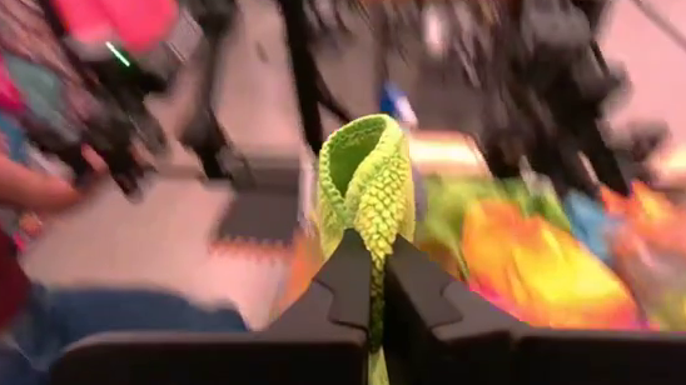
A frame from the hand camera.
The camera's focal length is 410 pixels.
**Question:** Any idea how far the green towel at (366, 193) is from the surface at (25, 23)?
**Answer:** Close to 197.8 cm.

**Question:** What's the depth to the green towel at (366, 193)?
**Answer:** 10.1 cm from the camera.

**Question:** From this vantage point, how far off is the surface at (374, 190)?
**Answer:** Estimated at 10.2 cm.

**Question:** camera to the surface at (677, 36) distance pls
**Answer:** About 283.4 cm.

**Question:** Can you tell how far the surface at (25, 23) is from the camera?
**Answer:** Close to 149.7 cm.

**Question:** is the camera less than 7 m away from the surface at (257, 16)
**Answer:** yes

